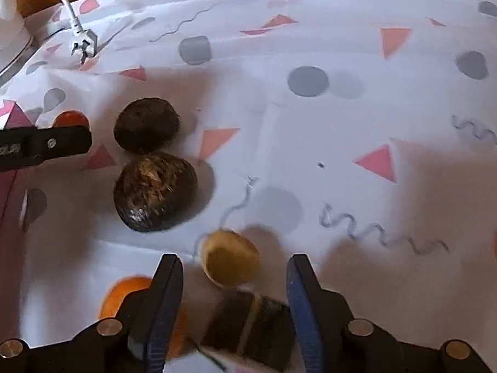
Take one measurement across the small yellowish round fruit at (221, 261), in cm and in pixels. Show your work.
Real size ≈ 2.6 cm
Edge pixels: (202, 269), (256, 247)
Size in pixels = √((256 - 202)² + (269 - 247)²) = 58 px
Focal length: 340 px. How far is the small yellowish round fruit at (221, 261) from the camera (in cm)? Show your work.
Depth = focal length × real size / size in pixels = 340 × 2.6 / 58 = 15.2 cm
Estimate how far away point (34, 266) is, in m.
0.170
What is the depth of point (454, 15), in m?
0.255
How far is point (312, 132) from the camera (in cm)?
20.8
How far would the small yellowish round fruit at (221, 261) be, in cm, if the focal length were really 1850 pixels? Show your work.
Depth = focal length × real size / size in pixels = 1850 × 2.6 / 58 = 82.9 cm
